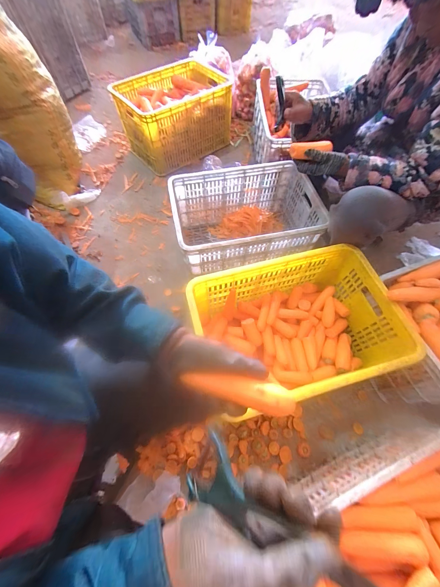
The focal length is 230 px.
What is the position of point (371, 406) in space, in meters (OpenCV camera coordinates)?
(0.522, 0.390, 0.791)

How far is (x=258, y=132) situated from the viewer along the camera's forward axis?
1.217m

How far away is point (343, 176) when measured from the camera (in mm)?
718

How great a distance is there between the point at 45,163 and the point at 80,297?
49.27 inches

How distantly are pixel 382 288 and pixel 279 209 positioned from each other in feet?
2.096

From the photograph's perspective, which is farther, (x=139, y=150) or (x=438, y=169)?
(x=139, y=150)

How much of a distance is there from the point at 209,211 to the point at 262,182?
0.263 m

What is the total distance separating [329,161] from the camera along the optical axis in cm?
66.7

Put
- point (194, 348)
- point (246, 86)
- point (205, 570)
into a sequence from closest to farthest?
point (205, 570) < point (194, 348) < point (246, 86)

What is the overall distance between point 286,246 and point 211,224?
16.60 inches

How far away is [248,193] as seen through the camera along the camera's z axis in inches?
40.54

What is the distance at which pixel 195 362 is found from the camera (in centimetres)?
29.5

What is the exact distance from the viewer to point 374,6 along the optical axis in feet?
1.714

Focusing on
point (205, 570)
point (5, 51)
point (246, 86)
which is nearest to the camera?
point (205, 570)

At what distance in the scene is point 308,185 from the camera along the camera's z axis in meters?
0.883

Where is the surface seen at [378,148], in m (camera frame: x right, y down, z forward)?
(0.533, -0.485, 0.767)

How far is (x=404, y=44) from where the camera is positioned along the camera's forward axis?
62.5 cm

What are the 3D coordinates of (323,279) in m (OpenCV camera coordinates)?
(0.389, -0.052, 0.863)

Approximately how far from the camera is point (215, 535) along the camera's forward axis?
0.176 metres

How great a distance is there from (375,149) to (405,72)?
0.613 feet

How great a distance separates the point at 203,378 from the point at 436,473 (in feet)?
2.082

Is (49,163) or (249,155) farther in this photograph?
(249,155)

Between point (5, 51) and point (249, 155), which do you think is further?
point (249, 155)
